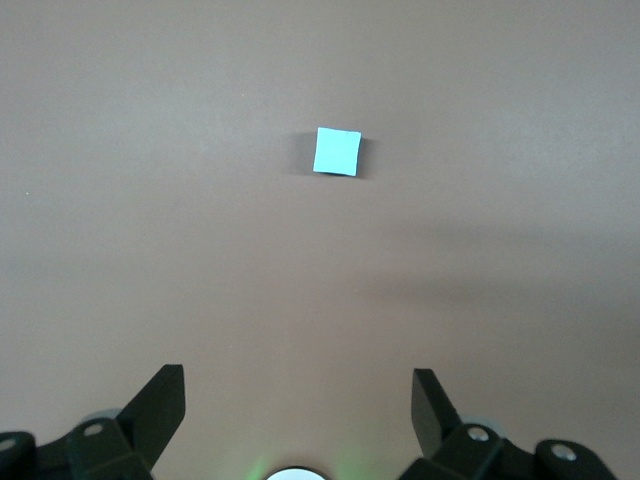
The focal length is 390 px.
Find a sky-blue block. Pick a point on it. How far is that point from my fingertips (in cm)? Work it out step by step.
Where the fingertips would meet: pixel (298, 390), depth ~ 16.4 cm
Sky-blue block: pixel (336, 147), depth ~ 52.6 cm
Ahead = object depth - fingertip depth = 52.6 - 16.4 = 36.2 cm
Right of the fingertips ~ 2.8 cm
Down from the fingertips ~ -19.4 cm
Straight-line distance = sqrt(ahead**2 + right**2 + down**2) = sqrt(36.2**2 + 2.8**2 + (-19.4)**2) = 41.2 cm
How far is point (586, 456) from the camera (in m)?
0.095
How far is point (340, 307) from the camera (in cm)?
62.6
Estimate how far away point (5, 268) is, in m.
0.638
